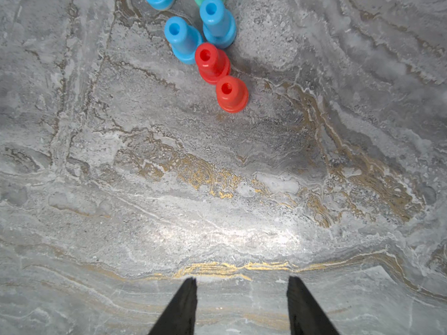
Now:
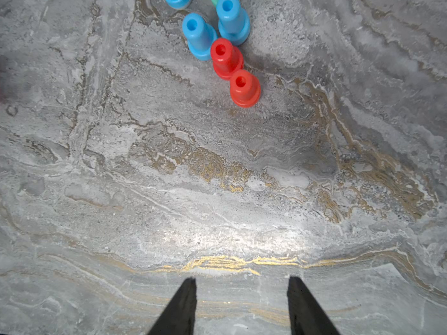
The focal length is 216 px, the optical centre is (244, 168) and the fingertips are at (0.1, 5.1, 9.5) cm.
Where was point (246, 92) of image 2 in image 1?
[233, 98]
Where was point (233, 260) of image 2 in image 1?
[224, 266]
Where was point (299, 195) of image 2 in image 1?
[289, 200]
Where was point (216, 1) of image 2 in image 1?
[199, 3]
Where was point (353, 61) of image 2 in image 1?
[341, 64]
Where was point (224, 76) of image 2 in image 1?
[210, 81]
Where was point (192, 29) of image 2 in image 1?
[175, 33]
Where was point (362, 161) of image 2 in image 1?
[352, 165]
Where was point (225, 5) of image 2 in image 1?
[209, 8]
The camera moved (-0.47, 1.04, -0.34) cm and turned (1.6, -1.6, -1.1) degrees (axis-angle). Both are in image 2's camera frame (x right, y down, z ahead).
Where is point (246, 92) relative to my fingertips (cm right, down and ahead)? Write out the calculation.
In image 1: (233, 98)
Lens distortion: small, but non-square pixels can throw off triangulation
Depth ≈ 16.0 cm
Right of the camera ≈ 0.2 cm
Down from the camera ≈ -5.2 cm
From the fingertips = (right, down, depth) - fingertips = (0.2, -5.2, 16.0) - (0.1, 5.1, 9.5) = (0.1, -10.3, 6.5) cm
Is that point where the fingertips would close? no
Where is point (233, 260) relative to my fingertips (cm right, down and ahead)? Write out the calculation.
In image 1: (224, 266)
Lens distortion: small
Corrected for the turn = (224, 266) rotated by (-1.6, 1.6, 1.1) degrees = (228, 273)
Parallax in y = 273 - 260 = 13 px
Pixels from centre = 273 - 168 = 105 px
Depth = (focal length * move down - pixels from centre * move ahead) / parallax = (216 * 1.04 - 105 * (-0.34)) / 13 = (224.64 - (-35.7)) / 13 = 260.34 / 13 = 20.0 cm
Right of the camera ≈ -1.0 cm
Down from the camera ≈ 8.0 cm
From the fingertips = (right, down, depth) - fingertips = (-1.0, 8.0, 20.0) - (0.1, 5.1, 9.5) = (-1.1, 2.9, 10.5) cm
Is that point where the fingertips would close? no
